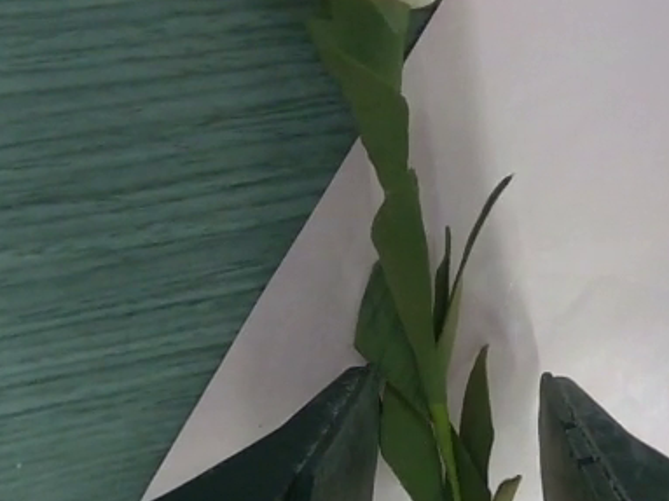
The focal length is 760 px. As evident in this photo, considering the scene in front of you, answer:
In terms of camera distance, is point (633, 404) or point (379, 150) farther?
point (633, 404)

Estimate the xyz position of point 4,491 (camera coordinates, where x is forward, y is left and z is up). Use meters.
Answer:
(0.147, 0.059, -0.044)

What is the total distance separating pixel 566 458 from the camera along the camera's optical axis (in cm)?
9.5

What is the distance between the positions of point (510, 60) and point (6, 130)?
0.09 meters

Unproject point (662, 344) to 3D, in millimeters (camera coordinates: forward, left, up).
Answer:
(158, -73, -21)

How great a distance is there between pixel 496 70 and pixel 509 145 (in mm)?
15

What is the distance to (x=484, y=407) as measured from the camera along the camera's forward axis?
0.15 metres

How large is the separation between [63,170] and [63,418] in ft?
0.15

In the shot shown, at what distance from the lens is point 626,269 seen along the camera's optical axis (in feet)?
0.51

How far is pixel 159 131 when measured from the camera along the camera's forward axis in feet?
0.47

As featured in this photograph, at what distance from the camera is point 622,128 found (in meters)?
0.15

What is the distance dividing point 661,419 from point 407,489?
2.39 inches

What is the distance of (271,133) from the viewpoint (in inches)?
5.67

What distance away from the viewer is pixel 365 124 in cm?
13.6

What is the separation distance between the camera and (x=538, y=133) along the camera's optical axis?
14.9 cm

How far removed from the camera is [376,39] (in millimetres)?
127

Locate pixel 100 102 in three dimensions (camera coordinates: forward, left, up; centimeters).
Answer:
(14.0, 3.9, 2.5)

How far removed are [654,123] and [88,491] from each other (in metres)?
0.13

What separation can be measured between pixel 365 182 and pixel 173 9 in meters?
0.04
